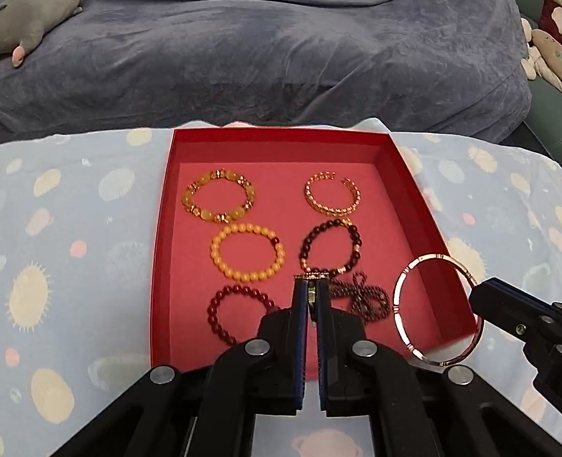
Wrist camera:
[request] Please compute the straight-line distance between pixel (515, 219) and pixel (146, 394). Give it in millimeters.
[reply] 464 mm
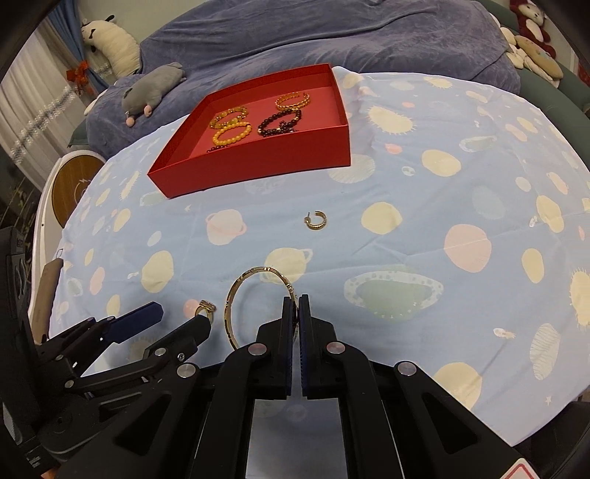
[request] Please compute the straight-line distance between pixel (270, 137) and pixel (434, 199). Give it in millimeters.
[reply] 159 mm
